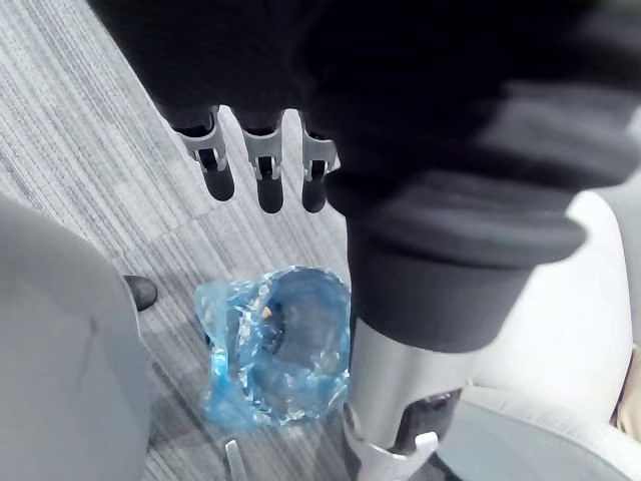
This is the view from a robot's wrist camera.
Input: camera to the spot at pixel <598, 389> distance pls
No need to be exact.
Output: Depth: 62 centimeters.
Input: Depth estimate for the spot at pixel <201, 127>, please. No need to be exact.
Output: Estimated at 11 centimeters.
Input: distance the spot at pixel <598, 389> and the spot at pixel <158, 166>
No need to be exact.
Output: Roughly 99 centimeters in a straight line.
Input: Give me the depth of the spot at pixel <158, 166>. No need to be exact.
Output: Somewhere near 57 centimeters.
Input: How far into the scene is the spot at pixel <281, 274>, counting from the camera? No need to be exact.
Output: It's roughly 44 centimeters from the lens.
Input: What is the Euclidean distance between the spot at pixel <201, 127> and the spot at pixel <133, 218>? No need to be exact.
Output: About 53 centimeters, straight-line.
Input: I'd like the distance from the camera to the spot at pixel <73, 110>. No need to be exact.
Output: Somewhere near 51 centimeters.
Input: What is the depth value of the spot at pixel <133, 218>? No need to be exact.
Output: I'd estimate 55 centimeters.
